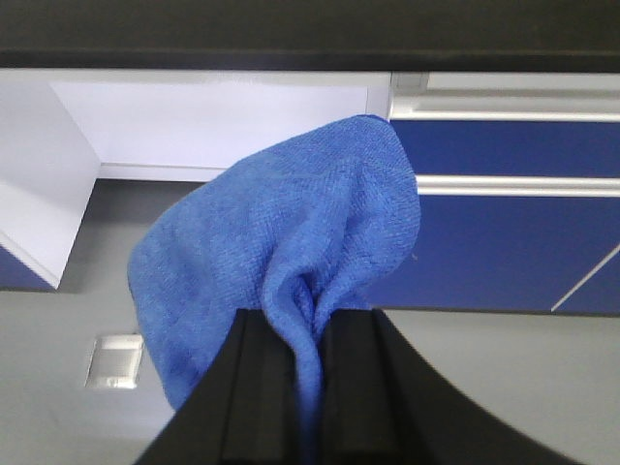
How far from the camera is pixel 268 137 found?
1168mm

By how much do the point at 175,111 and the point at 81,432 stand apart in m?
0.733

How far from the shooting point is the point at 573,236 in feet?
2.542

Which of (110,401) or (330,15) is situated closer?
(330,15)

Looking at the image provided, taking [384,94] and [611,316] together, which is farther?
[611,316]

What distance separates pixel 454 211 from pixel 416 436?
69.2 cm

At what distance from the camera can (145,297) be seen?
0.158m

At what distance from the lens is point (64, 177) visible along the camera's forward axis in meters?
1.127

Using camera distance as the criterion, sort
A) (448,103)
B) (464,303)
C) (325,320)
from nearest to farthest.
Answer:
(325,320)
(448,103)
(464,303)

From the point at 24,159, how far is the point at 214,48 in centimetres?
70.1

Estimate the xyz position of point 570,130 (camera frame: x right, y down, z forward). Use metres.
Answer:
(0.311, -0.103, 0.576)

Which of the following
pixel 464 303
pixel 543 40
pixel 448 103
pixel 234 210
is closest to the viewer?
pixel 234 210

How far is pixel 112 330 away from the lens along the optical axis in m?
1.147

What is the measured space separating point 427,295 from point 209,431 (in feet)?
3.219

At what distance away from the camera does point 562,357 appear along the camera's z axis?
1.072m

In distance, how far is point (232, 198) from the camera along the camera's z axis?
0.451 feet

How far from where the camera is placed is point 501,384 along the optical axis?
1.048 metres

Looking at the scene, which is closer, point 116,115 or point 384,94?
point 384,94

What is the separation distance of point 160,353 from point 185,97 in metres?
0.998

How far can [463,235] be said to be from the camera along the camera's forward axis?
0.792 metres

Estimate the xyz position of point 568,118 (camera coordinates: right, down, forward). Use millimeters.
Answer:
(301, -113, 561)

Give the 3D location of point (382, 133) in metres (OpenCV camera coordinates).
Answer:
(0.021, -0.024, 0.139)

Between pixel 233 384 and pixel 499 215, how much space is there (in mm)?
715
